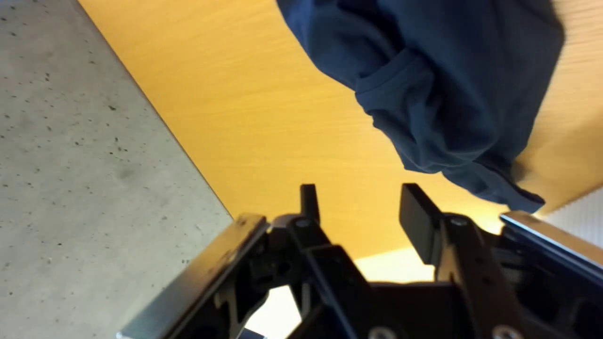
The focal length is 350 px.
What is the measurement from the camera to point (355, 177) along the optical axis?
48.1cm

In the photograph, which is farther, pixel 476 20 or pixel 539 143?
pixel 539 143

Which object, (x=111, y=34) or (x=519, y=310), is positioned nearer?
(x=519, y=310)

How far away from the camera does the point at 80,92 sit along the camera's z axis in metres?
0.511

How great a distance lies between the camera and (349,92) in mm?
392

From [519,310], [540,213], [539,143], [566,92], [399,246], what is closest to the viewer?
[519,310]

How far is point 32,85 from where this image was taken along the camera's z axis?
0.464 meters

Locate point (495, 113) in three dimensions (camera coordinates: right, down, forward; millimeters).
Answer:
(144, -42, 256)

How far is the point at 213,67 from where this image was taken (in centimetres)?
47.0

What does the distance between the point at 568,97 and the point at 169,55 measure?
1.544 feet

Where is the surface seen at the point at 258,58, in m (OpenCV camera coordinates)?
(-0.051, -0.136, 0.422)

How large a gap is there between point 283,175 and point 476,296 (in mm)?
485

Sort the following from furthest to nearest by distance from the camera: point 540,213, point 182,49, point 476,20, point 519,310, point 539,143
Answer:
point 182,49 > point 540,213 > point 539,143 > point 476,20 > point 519,310

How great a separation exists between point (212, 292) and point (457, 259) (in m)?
0.069

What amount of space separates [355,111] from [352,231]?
0.790ft

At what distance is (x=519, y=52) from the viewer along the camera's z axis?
0.260 metres

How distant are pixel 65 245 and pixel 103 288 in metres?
0.091

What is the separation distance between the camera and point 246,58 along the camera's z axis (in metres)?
0.431

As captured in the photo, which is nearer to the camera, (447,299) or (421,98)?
(447,299)

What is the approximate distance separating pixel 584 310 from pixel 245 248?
0.099m

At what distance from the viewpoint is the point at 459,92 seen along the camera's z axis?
0.823ft

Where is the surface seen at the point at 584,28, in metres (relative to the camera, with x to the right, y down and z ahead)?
(0.208, -0.103, 0.253)

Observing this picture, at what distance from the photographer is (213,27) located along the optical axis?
0.423 m
